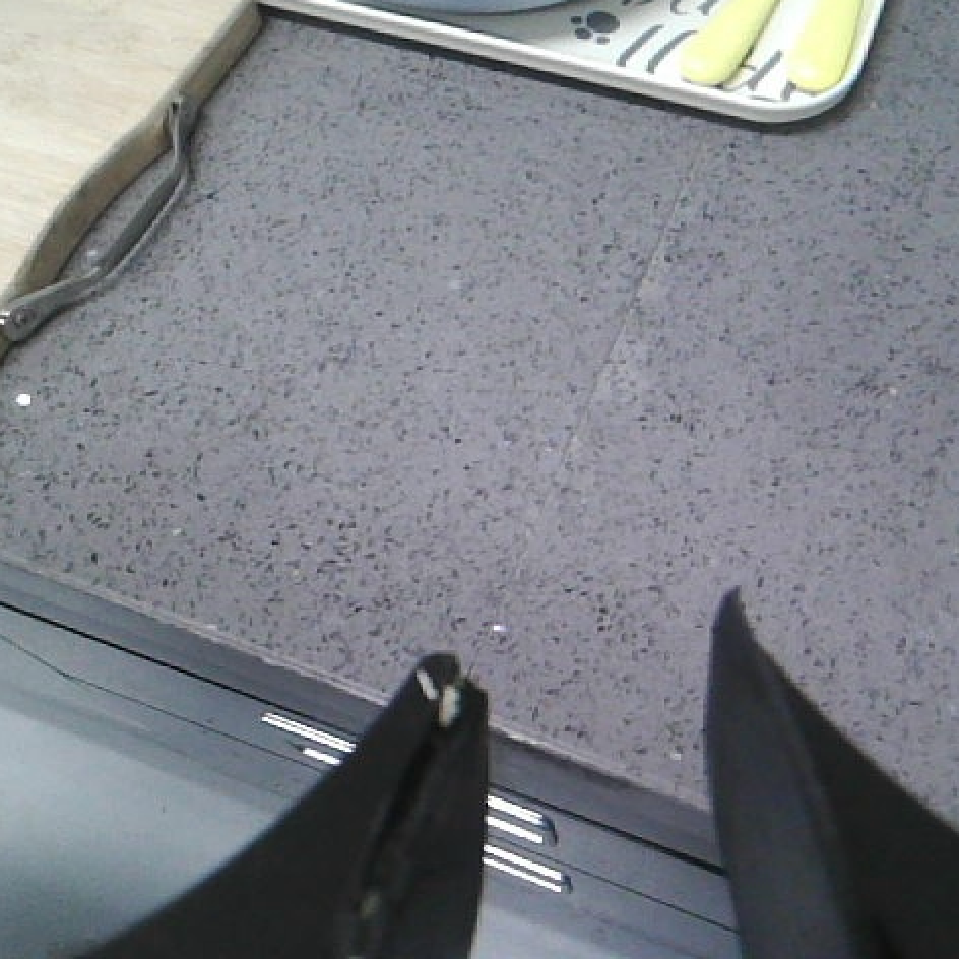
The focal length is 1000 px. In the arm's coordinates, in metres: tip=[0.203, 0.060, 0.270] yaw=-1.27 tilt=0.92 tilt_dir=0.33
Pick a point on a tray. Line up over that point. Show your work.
Tray: at (614, 39)
Going straight down, the gripper lands at: (623, 914)
Offset right in the image ≈ 0.009 m
Offset up in the image ≈ 0.317 m
Image right, in the arm's axes = (cos(yaw), sin(yaw)) = (cos(-1.27), sin(-1.27)) = (0.296, -0.955)
Image up, in the arm's axes = (-sin(yaw), cos(yaw)) = (0.955, 0.296)
Move = offset right · image right + offset up · image up = 0.009 · (0.296, -0.955) + 0.317 · (0.955, 0.296) = (0.305, 0.085) m
Goal = tip + move = (0.203, 0.060) + (0.305, 0.085) = (0.508, 0.145) m
Distance to move = √(0.305² + 0.085²) = 0.317 m
Lined up already (within 0.02 m)? 0.317 ≥ 0.02, so no
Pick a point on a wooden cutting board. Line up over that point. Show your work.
Wooden cutting board: at (55, 80)
Going straight down, the gripper lands at: (623, 914)
Offset right in the image ≈ -0.205 m
Offset up in the image ≈ 0.291 m
Image right, in the arm's axes = (cos(yaw), sin(yaw)) = (cos(-1.27), sin(-1.27)) = (0.296, -0.955)
Image up, in the arm's axes = (-sin(yaw), cos(yaw)) = (0.955, 0.296)
Move = offset right · image right + offset up · image up = -0.205 · (0.296, -0.955) + 0.291 · (0.955, 0.296) = (0.217, 0.282) m
Goal = tip + move = (0.203, 0.060) + (0.217, 0.282) = (0.420, 0.342) m
Distance to move = √(0.217² + 0.282²) = 0.356 m
Lined up already (within 0.02 m)? 0.356 ≥ 0.02, so no
